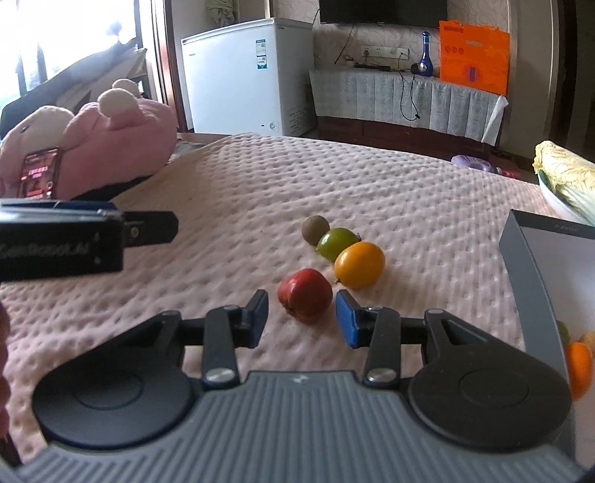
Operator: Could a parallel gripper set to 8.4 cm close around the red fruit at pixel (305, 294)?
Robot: yes
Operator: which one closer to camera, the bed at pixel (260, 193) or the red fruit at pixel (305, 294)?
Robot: the red fruit
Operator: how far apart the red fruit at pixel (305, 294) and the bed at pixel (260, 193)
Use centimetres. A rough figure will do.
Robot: ~18 cm
